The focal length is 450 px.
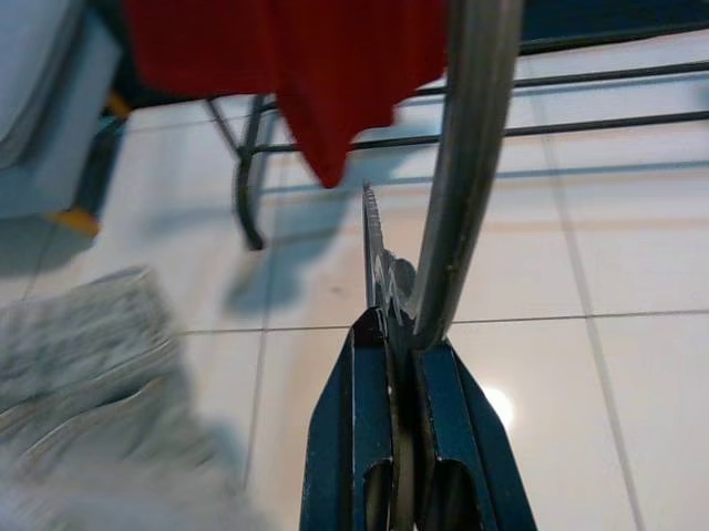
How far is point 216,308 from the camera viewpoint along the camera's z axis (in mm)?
800

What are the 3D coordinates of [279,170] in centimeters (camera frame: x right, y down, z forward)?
(-15.2, -18.2, 91.6)

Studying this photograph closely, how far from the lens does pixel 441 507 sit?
0.224 ft

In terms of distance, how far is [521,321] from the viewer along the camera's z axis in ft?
2.199

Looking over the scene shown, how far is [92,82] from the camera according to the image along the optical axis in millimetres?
908

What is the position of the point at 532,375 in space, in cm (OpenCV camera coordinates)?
(25.2, 16.4, 63.3)

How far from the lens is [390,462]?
0.065 m

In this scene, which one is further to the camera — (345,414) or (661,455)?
(661,455)

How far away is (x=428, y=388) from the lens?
0.072m

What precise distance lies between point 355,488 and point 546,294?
2.248 feet

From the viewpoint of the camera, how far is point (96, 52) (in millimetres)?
932

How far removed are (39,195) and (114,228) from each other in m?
0.170

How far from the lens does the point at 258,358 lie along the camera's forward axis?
74.1cm

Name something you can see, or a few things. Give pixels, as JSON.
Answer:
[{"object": "thin metal wire hanger", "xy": [471, 166]}]

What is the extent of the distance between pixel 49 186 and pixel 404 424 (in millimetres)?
922

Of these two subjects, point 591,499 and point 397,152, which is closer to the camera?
point 591,499

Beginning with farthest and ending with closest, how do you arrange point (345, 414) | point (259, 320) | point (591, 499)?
point (259, 320), point (591, 499), point (345, 414)
